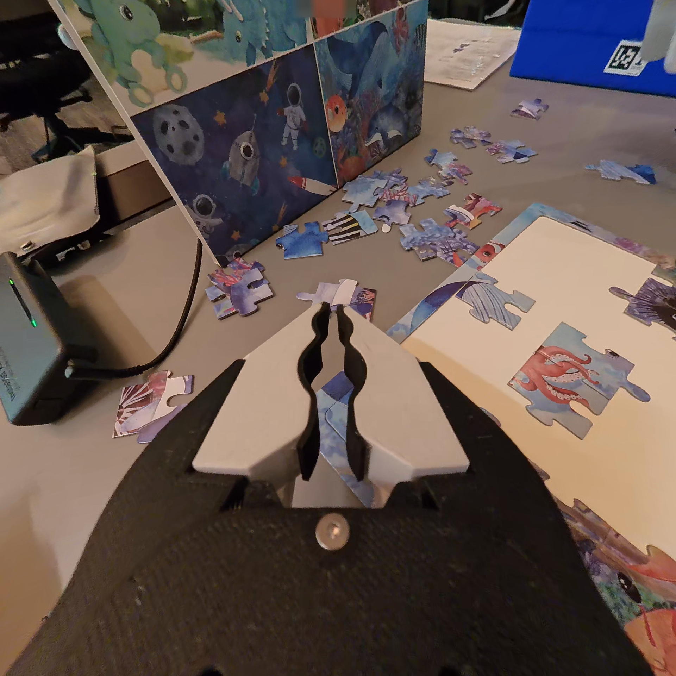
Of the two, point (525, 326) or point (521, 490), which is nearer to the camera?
point (521, 490)

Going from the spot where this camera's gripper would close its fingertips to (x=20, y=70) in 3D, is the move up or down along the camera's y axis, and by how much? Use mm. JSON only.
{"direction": "up", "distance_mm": 1134}

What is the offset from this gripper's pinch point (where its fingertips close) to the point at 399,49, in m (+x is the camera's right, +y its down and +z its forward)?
(0.060, -0.263, 0.121)

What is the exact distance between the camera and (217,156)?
204mm

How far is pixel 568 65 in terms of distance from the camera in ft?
1.279

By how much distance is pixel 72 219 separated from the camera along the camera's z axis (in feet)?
0.858

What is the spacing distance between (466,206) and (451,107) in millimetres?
218

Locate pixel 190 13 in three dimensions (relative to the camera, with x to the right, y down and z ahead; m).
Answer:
(-0.084, -0.184, 0.161)

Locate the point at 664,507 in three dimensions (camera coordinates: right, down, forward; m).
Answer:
(0.166, 0.086, 0.144)

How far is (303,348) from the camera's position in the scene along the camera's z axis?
103 mm

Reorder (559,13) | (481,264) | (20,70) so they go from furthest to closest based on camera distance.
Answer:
(20,70)
(559,13)
(481,264)

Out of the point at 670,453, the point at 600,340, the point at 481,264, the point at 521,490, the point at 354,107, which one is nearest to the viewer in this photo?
the point at 521,490

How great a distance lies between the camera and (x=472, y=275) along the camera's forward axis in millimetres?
231

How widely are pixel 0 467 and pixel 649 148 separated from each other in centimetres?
62.8

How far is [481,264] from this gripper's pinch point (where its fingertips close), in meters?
0.153

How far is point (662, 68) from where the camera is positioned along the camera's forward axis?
0.353m

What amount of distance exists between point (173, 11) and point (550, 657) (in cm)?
27.9

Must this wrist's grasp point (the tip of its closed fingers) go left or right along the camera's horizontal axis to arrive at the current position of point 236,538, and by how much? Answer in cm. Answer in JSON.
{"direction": "left", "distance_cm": 1.8}

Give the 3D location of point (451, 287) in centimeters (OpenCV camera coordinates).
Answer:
(9.1, -4.1, 22.6)

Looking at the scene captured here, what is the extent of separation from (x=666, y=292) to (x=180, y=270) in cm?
38.6

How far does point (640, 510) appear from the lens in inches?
5.66

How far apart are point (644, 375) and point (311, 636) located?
243 mm

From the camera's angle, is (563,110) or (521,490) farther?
(563,110)

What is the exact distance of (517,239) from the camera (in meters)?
0.249

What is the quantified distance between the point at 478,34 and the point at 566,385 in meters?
0.695

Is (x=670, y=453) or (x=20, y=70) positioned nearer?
(x=670, y=453)

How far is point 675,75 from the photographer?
1.153 ft
